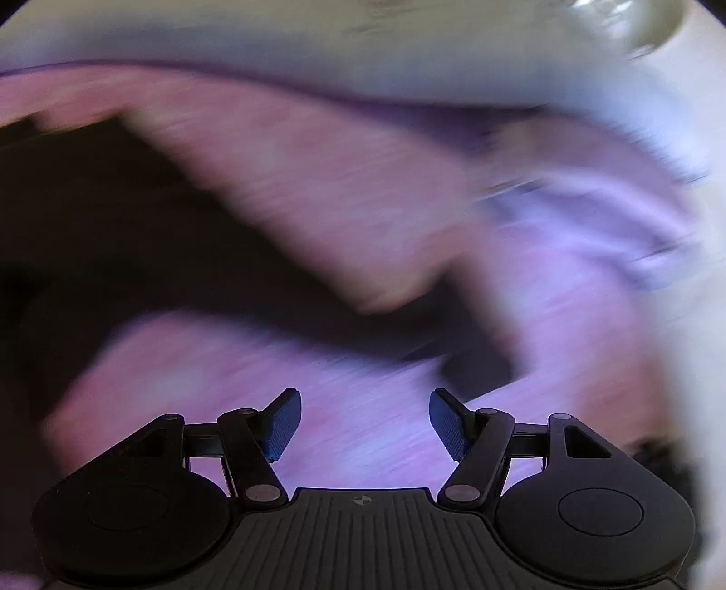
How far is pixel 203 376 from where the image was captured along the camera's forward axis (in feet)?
0.820

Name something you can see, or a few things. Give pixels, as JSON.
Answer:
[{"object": "white wall", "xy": [699, 317]}]

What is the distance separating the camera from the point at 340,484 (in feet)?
0.875

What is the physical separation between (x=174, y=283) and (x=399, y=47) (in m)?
0.368

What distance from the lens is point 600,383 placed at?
1.372 feet

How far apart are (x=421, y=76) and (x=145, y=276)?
0.385 m

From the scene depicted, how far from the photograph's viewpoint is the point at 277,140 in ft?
1.051

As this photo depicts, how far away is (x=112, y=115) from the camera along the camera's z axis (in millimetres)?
273

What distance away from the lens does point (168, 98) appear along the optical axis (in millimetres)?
301

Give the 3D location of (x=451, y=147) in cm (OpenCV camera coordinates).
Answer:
(14.0, -22.7, 40.9)

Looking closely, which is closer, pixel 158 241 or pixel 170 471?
pixel 170 471

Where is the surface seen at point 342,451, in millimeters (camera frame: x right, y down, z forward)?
(-5, 117, 278)

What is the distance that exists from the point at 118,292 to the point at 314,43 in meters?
0.349

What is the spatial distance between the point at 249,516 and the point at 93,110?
0.456 m

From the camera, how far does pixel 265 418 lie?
9.6cm

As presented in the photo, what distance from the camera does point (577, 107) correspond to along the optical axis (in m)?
0.317

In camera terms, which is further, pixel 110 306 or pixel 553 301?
pixel 553 301

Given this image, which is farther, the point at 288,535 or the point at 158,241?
the point at 158,241
